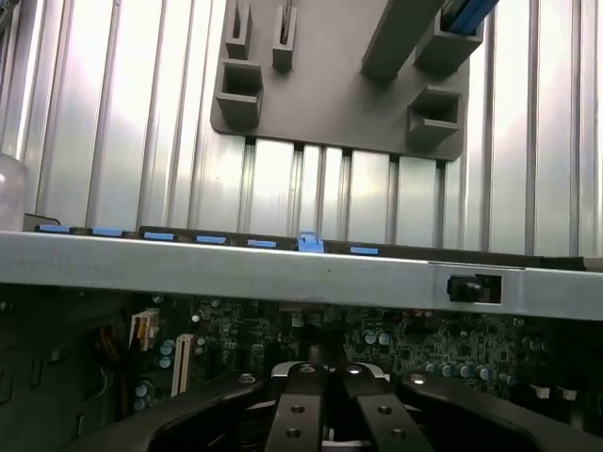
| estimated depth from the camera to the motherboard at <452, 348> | 27.5 cm. |
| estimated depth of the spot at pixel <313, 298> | 12.5 cm. |
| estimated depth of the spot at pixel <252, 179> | 30.2 cm. |
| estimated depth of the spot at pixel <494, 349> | 27.7 cm. |
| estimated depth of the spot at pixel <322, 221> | 29.9 cm. |
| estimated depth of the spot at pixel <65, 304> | 18.1 cm. |
